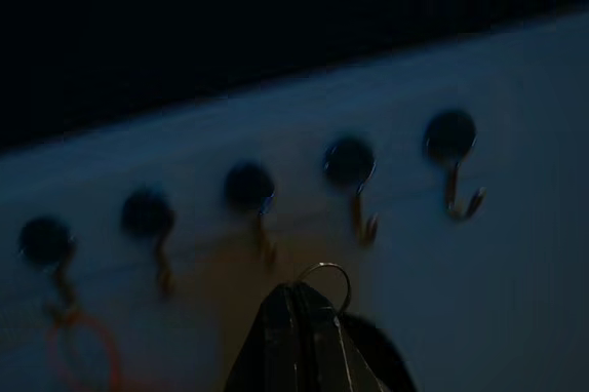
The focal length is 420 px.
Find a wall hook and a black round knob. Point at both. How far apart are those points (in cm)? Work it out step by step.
Wall hook: at (450, 135), depth ≈ 16.0 cm
Black round knob: at (45, 238), depth ≈ 15.8 cm
Offset across the image ≈ 16.1 cm
Depth offset = 16.0 - 15.8 = 0.2 cm
Distance = √(offset across the image² + depth offset²) = √(16.1² + 0.2²) = 16.1 cm
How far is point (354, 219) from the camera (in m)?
0.161
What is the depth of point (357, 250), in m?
0.161
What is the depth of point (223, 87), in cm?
15.8
